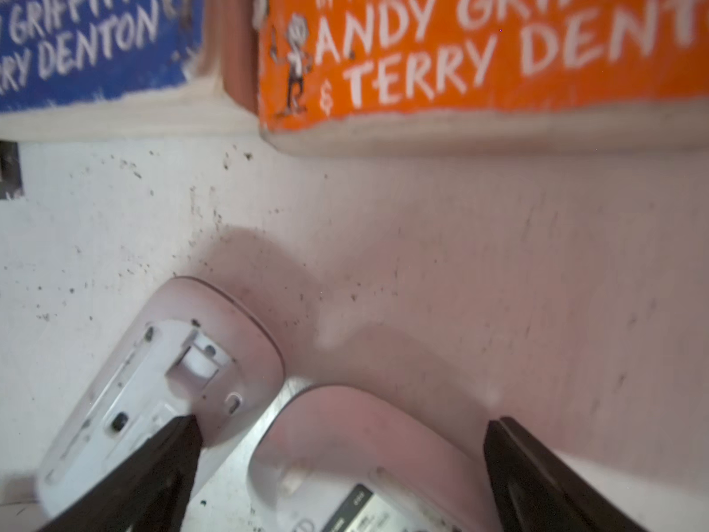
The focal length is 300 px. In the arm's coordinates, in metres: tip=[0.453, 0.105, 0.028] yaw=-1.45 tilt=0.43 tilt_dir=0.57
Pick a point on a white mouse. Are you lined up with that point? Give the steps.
White mouse: pixel (374, 444)
Going straight down, the gripper lands at: (350, 435)
Error right in the image: about 0.008 m
Error up in the image: about 0.001 m
Image right, in the arm's axes = (cos(yaw), sin(yaw)) = (cos(-1.45), sin(-1.45)) = (0.121, -0.993)
Image up, in the arm's axes = (-sin(yaw), cos(yaw)) = (0.993, 0.121)
Move = error right * image right + error up * image up = 0.008 * (0.121, -0.993) + 0.001 * (0.993, 0.121) = (0.002, -0.008) m
New position = tip + move = (0.453, 0.105) + (0.002, -0.008) = (0.455, 0.097) m
Length of the move = sqrt(0.002^2 + (-0.008)^2) = 0.008 m
Lined up (within 0.02 m)? 0.008 < 0.02, so yes
